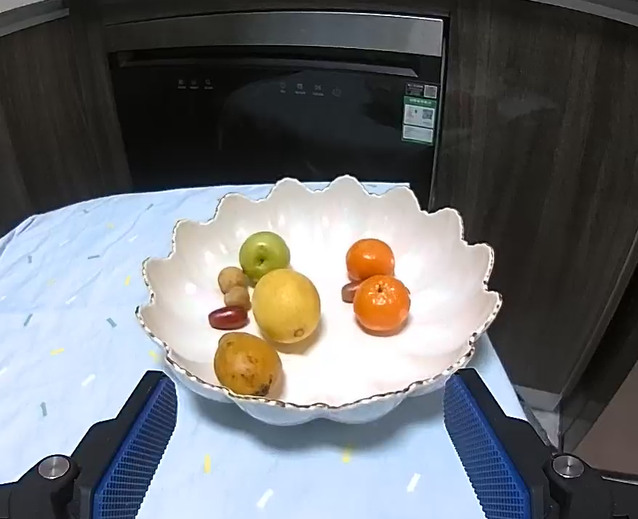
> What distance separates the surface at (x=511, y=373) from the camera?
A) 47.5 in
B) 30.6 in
B)
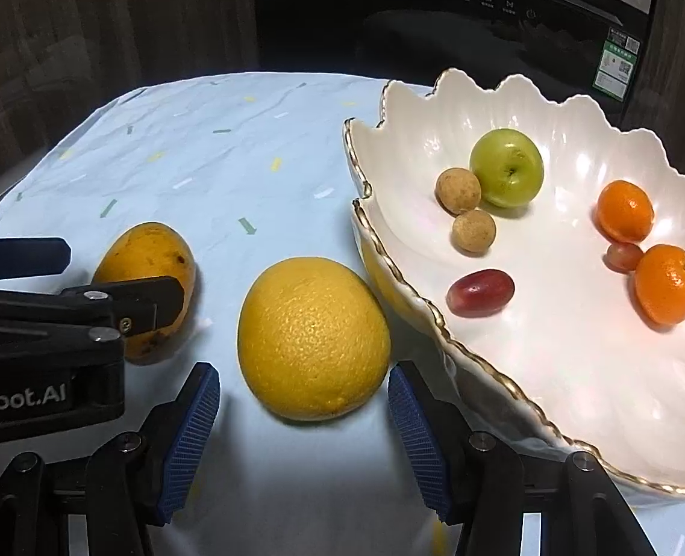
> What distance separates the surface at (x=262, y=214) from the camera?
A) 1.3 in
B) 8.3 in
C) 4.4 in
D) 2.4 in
B)
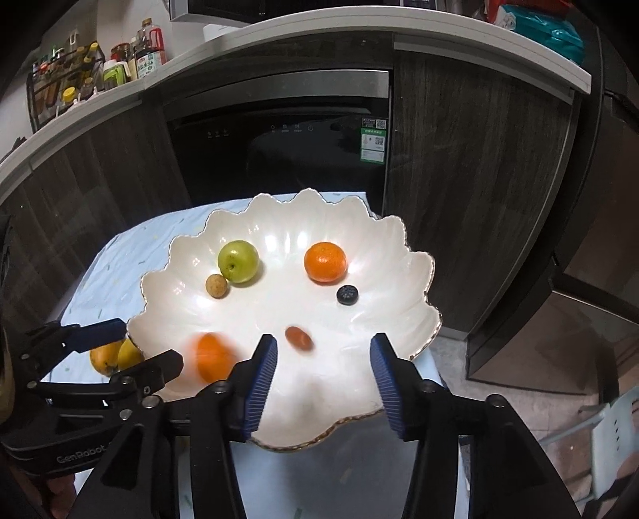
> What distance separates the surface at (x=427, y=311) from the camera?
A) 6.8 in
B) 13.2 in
A)
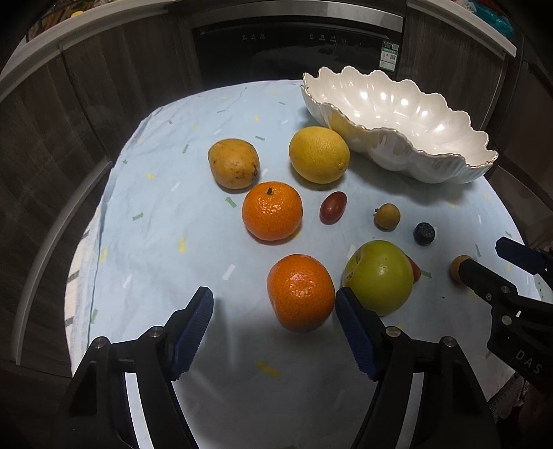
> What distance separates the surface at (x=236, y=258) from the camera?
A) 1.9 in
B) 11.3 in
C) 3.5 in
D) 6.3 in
D)
